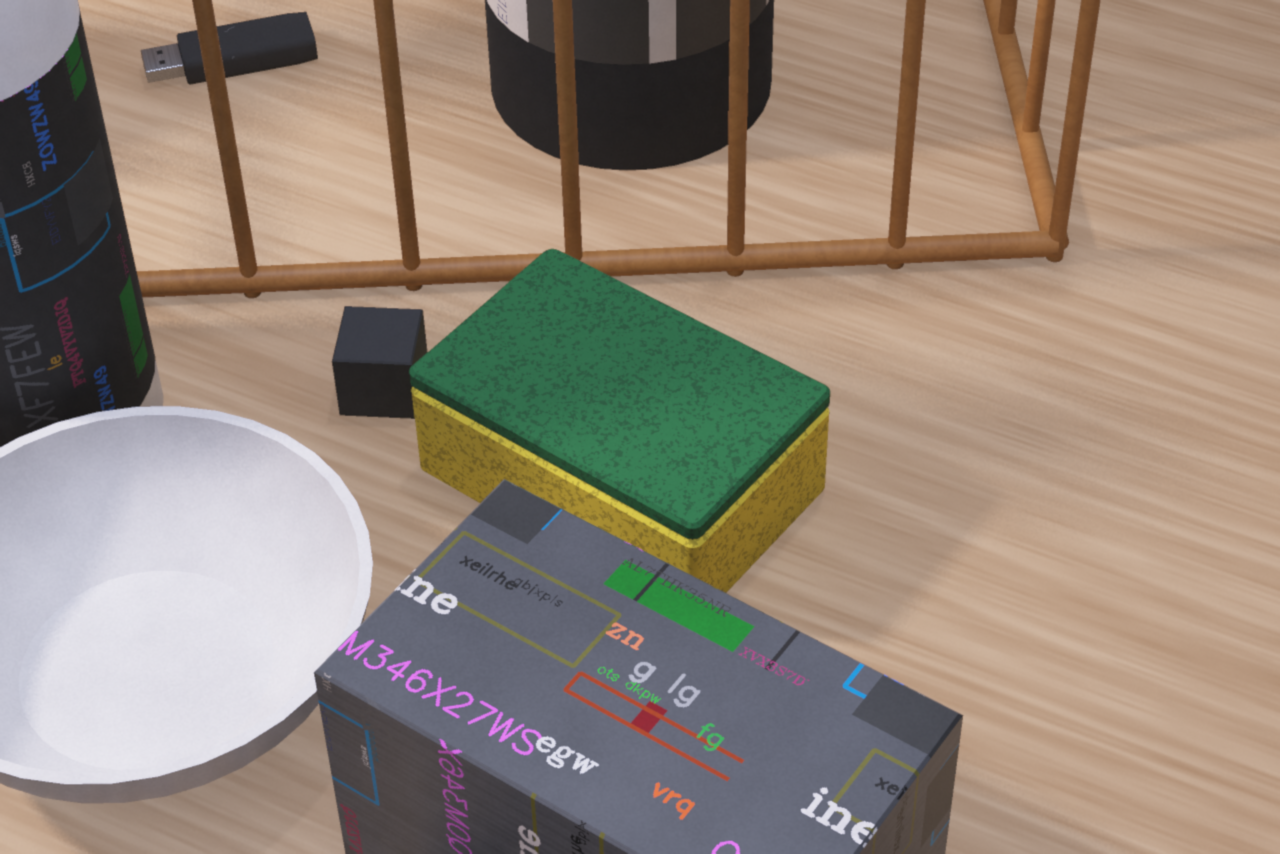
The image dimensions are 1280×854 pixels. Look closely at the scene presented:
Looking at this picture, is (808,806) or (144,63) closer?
(808,806)

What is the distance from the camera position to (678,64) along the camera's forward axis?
0.72 m

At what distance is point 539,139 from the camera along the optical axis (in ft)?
2.46

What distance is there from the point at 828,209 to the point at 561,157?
94mm

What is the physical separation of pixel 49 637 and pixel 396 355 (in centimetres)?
11.7

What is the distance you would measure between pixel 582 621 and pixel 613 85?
0.786 ft

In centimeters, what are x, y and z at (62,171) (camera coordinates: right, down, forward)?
(-13.8, -6.1, 59.0)

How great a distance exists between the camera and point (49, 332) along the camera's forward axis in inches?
24.22

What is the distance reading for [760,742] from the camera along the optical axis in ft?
1.66

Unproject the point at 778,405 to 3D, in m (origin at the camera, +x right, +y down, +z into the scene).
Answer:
(0.035, -0.005, 0.622)

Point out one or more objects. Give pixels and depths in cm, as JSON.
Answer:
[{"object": "bowl", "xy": [165, 599], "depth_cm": 62.6}, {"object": "block", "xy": [377, 360], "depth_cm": 65.9}]

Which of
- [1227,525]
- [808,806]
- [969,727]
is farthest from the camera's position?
[1227,525]

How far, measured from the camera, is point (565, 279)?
0.66m

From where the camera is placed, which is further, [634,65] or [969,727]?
[634,65]

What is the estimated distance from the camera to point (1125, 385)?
0.68m

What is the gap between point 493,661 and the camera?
1.712ft

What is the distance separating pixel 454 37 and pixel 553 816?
1.181ft

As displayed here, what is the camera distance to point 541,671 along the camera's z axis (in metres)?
0.52
